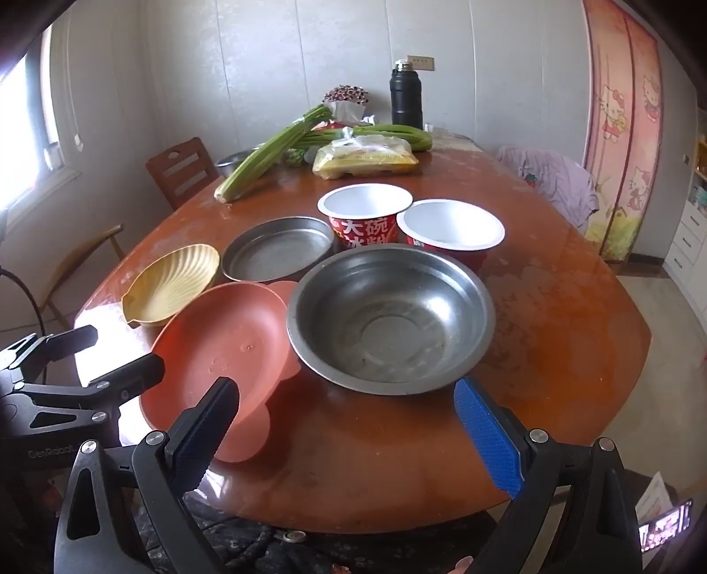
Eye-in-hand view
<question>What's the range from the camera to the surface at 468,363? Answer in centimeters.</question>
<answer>15.7 centimeters</answer>
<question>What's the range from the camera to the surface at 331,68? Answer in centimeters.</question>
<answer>90.1 centimeters</answer>
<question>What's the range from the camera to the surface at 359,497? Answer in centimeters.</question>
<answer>13.4 centimeters</answer>
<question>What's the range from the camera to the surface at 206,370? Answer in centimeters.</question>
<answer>20.2 centimeters</answer>
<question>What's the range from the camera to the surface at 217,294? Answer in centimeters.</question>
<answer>24.5 centimeters</answer>
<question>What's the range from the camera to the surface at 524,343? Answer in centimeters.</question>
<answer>22.0 centimeters</answer>
